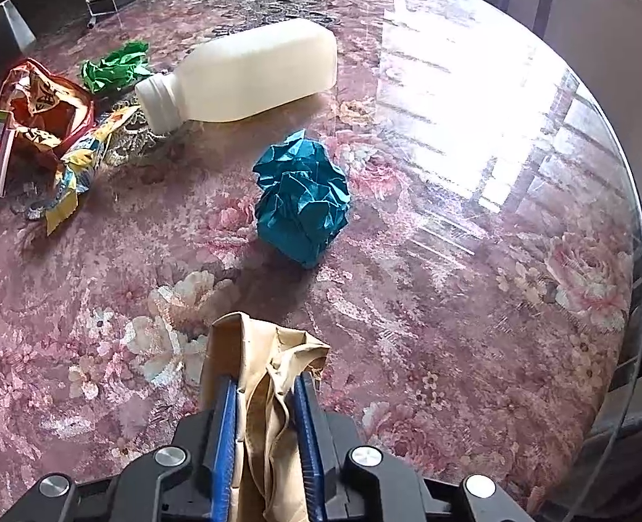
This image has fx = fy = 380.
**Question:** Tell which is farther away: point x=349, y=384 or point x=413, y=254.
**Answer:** point x=413, y=254

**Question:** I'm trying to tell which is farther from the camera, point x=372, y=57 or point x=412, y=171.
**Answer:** point x=372, y=57

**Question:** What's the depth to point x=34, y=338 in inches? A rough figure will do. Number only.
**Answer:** 6

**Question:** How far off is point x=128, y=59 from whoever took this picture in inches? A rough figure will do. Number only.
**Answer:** 11

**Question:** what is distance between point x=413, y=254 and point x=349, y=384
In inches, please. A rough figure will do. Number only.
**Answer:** 3

